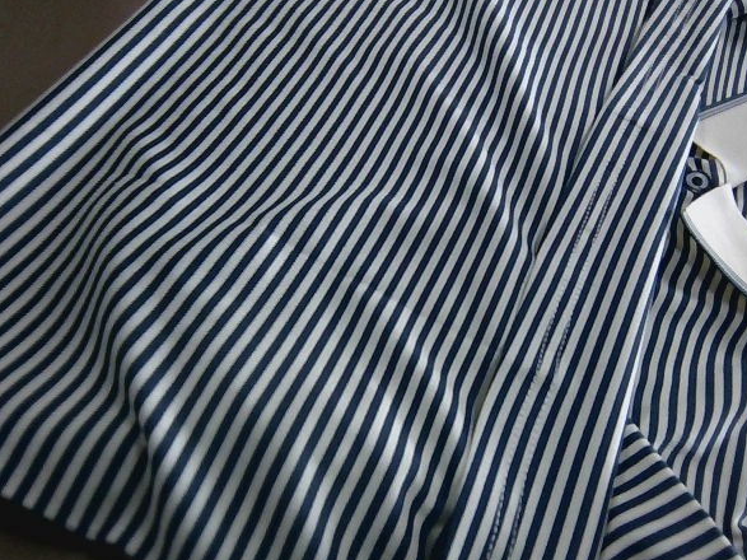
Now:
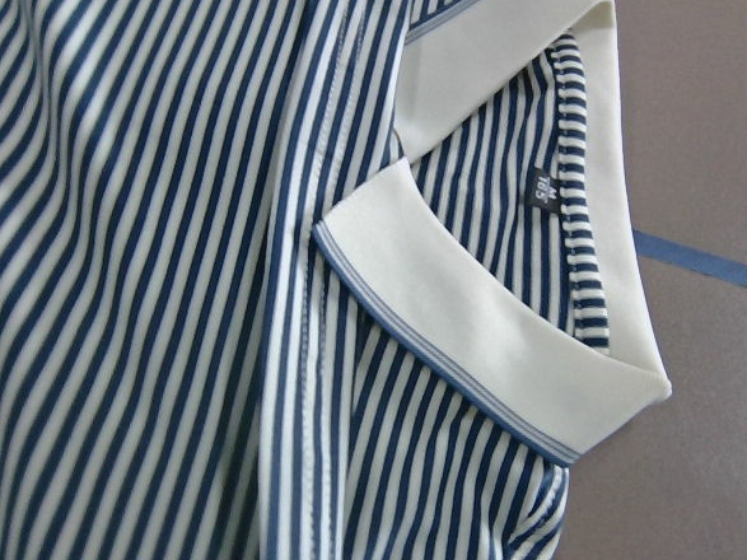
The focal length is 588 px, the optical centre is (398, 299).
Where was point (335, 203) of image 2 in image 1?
[689, 202]
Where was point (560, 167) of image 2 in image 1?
out of view
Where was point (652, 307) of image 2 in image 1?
out of view
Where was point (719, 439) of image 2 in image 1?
out of view
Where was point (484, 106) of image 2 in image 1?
out of view
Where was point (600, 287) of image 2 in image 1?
out of view
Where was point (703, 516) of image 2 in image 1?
out of view
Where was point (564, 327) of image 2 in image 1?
out of view
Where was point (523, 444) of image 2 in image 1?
out of view
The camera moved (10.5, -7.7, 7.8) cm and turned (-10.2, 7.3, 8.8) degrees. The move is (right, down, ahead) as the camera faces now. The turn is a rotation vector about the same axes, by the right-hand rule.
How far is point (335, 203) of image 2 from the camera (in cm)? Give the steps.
In image 1: (689, 202)
Lens distortion: small
Without the rotation = (689, 202) rotated by (10.2, -7.3, -8.8) degrees = (587, 60)
Parallax in x = 587 - 335 = 252 px
Pixels from centre = 587 - 398 = 189 px
Depth = (focal length * move right - pixels from centre * move ahead) / parallax = (588 * 10.5 - 189 * 7.8) / 252 = (6174 - 1474.2) / 252 = 4699.8 / 252 = 18.7 cm
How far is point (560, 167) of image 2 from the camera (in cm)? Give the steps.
In image 1: out of view, so can't triangulate
Depth ~ 21.7 cm
